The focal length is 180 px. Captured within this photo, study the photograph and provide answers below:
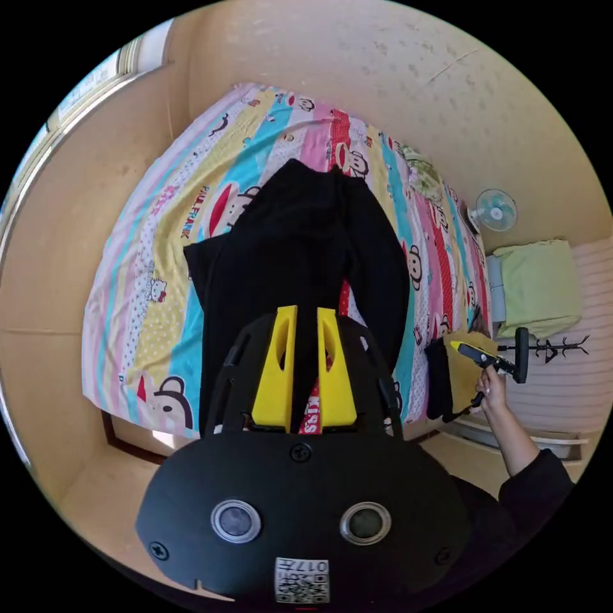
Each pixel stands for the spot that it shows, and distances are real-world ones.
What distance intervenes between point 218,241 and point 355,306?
330 millimetres

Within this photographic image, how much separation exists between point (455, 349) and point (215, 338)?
0.590 meters

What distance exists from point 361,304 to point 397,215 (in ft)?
1.316

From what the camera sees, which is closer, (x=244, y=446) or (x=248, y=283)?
(x=244, y=446)

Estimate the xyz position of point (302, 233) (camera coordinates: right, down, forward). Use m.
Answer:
(-0.018, -0.166, 0.358)

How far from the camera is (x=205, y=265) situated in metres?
0.301

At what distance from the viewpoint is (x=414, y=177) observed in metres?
0.642

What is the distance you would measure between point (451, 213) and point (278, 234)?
105.4 centimetres

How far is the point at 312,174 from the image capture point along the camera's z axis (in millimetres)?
419

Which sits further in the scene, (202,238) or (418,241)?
(418,241)

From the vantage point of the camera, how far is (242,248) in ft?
1.039

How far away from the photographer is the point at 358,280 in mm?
404

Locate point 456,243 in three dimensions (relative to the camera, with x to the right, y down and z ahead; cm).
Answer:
(75.8, -35.7, 71.2)

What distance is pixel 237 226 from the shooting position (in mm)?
334

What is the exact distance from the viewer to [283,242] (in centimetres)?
34.5

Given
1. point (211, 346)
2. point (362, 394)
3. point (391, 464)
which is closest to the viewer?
point (391, 464)

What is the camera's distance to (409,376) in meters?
0.465

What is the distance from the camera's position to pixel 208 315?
28.9 centimetres

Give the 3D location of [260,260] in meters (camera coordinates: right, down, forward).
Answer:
(-0.097, -0.099, 0.326)

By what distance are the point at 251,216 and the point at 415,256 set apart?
0.532m

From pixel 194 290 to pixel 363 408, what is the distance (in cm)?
35.9

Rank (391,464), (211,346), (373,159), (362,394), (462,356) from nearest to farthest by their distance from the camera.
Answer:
1. (391,464)
2. (362,394)
3. (211,346)
4. (462,356)
5. (373,159)
